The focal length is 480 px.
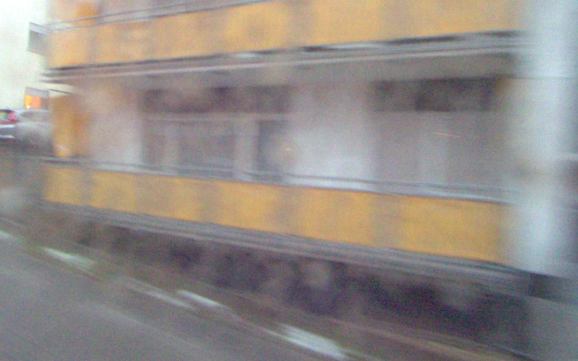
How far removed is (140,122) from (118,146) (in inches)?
32.4

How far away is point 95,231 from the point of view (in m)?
11.0

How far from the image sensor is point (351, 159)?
865 centimetres

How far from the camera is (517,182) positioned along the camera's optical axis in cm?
763

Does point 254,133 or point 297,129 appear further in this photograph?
point 254,133

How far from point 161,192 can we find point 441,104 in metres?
4.96

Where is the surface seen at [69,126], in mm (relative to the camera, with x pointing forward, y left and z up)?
(10272, 4979, 1170)

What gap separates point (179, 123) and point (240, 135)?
161cm

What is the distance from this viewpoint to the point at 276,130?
379 inches

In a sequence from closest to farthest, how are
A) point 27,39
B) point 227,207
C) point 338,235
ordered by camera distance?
point 338,235
point 227,207
point 27,39

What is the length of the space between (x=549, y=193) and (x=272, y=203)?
4.02 meters

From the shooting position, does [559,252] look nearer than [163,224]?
Yes

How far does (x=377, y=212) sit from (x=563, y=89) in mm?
3220

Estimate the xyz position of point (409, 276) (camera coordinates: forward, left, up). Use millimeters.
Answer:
(8213, -1944, -1519)

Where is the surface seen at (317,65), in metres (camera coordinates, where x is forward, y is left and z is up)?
(7.46, -0.42, 1.72)

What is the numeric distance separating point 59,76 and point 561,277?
9627 millimetres

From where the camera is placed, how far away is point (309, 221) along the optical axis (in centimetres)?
731

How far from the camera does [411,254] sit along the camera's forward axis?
6.76 meters

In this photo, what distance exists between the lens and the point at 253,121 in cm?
963

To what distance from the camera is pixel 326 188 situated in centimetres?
882

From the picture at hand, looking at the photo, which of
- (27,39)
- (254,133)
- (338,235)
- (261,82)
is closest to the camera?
(338,235)

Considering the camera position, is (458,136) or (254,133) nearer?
(458,136)

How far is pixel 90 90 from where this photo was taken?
10.9 meters
